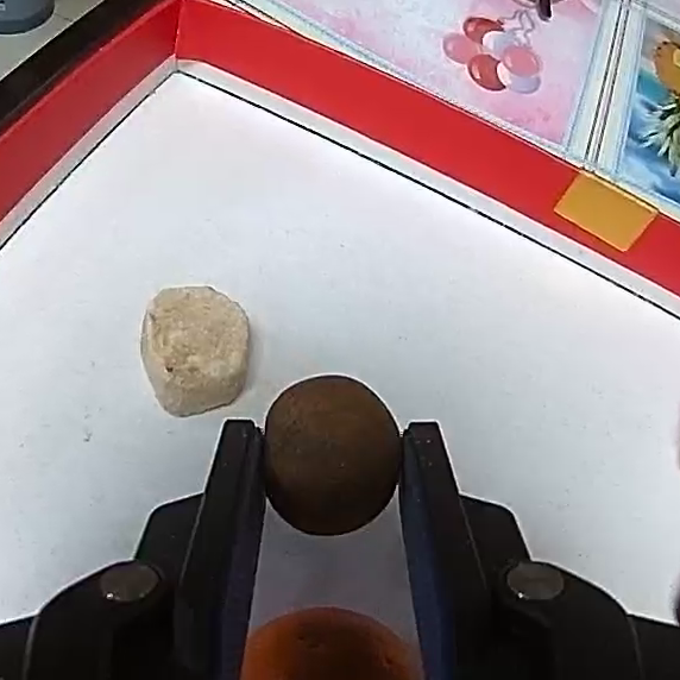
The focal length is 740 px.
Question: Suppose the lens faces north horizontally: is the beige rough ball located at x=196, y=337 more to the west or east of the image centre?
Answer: west

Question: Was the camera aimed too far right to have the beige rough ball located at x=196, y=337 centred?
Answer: yes

